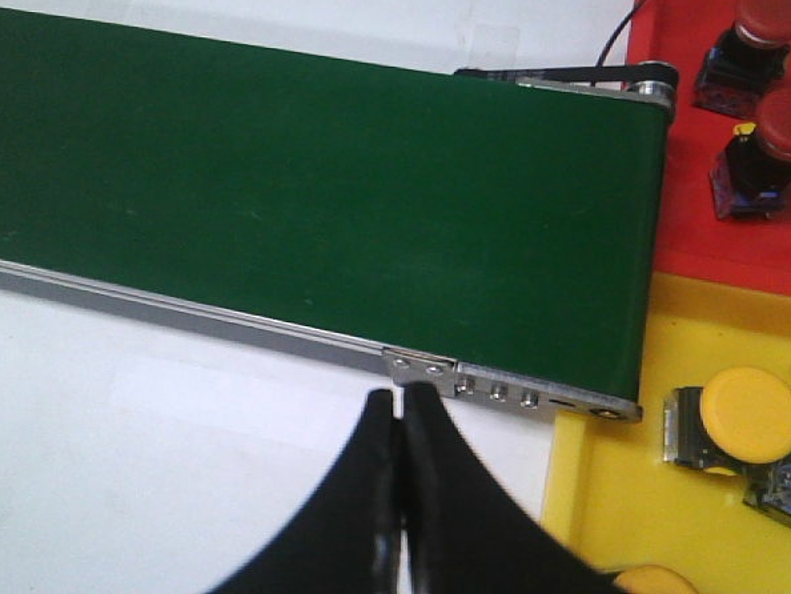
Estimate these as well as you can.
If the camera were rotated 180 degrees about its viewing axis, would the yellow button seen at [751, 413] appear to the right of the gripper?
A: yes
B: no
B
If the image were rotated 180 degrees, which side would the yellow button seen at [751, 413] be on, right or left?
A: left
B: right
A
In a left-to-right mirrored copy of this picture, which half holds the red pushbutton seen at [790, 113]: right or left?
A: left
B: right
A
